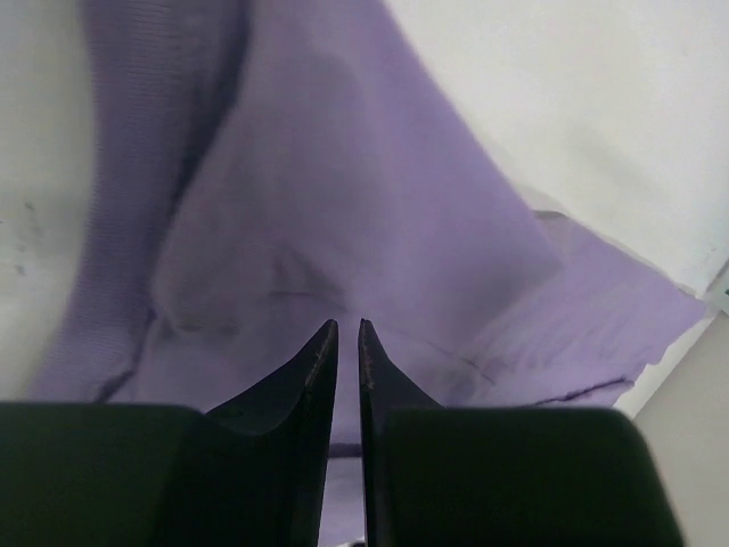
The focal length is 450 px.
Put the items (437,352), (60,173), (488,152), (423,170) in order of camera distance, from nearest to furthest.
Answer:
(60,173) → (423,170) → (488,152) → (437,352)

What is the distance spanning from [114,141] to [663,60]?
0.837 ft

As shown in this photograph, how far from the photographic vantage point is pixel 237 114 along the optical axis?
0.115 meters

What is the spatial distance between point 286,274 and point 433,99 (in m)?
0.078

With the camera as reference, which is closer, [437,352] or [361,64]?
[361,64]

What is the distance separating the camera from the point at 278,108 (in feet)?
0.392

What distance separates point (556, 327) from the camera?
324mm

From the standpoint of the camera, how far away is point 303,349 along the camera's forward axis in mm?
117

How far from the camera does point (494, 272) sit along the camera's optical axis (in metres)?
0.215

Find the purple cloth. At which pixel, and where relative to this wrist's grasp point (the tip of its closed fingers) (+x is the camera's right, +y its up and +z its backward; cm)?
[343, 171], offset (-0.1, 5.0, 0.7)

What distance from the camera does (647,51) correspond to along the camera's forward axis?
0.213m

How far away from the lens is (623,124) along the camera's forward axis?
0.776 feet

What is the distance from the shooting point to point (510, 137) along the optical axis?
0.189 metres

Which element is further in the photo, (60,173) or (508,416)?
(60,173)

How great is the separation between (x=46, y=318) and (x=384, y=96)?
0.115 meters

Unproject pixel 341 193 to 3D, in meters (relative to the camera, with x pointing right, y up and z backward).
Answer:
(-0.008, 0.028, -0.147)

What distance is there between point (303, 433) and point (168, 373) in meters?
0.088

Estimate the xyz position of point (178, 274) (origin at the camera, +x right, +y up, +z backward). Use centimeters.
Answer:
(-5.4, 0.1, -12.9)
